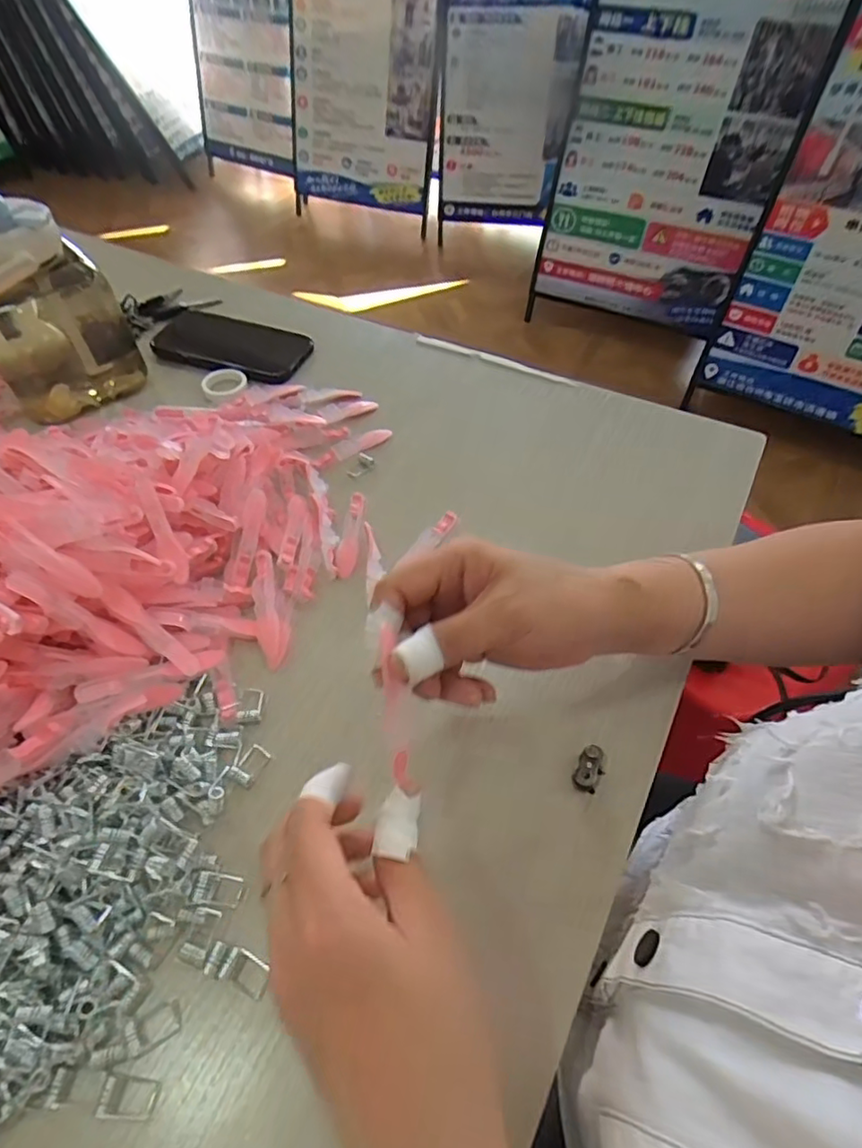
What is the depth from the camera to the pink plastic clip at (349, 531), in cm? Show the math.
Edge pixels: (362, 494), (339, 579)
Actual span across the view ≈ 6.5 cm
Span in pixels = √((362 - 339)² + (579 - 494)²) = 88 px
Focal length ≈ 590 px
Distance from the camera = focal length · actual span / span in pixels = 590 · 6.5 / 88 = 43.6 cm
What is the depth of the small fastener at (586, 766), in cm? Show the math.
Edge pixels: (598, 746), (580, 792)
Actual span across the view ≈ 2.7 cm
Span in pixels = √((598 - 580)² + (792 - 746)²) = 49 px
Distance from the camera = focal length · actual span / span in pixels = 590 · 2.7 / 49 = 32.5 cm
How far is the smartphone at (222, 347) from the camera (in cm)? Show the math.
Edge pixels: (158, 330), (304, 363)
Actual span across the view ≈ 15.0 cm
Span in pixels = √((304 - 158)² + (363 - 330)²) = 150 px
Distance from the camera = focal length · actual span / span in pixels = 590 · 15.0 / 150 = 59.0 cm
